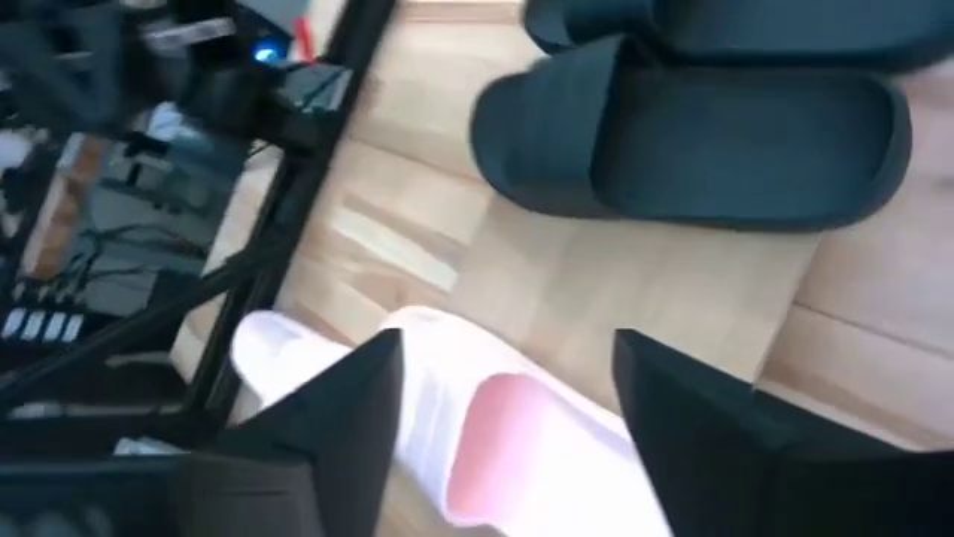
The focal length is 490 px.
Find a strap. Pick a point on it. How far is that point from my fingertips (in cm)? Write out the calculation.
Where the fingertips would meet: pixel (521, 346), depth ≈ 10.9 cm
Strap: pixel (568, 82), depth ≈ 26.4 cm
Ahead = object depth − fingertip depth = 26.4 − 10.9 = 15.5 cm
Right of the fingertips ≈ 4.1 cm
Down from the fingertips ≈ -11.7 cm
Straight-line distance = √(ahead² + right² + down²) = √(15.5² + 4.1² + (-11.7)²) = 19.8 cm
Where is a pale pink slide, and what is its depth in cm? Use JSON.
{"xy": [517, 455], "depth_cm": 30.8}
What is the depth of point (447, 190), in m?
0.441
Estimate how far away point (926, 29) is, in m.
0.196
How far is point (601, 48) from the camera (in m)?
0.251
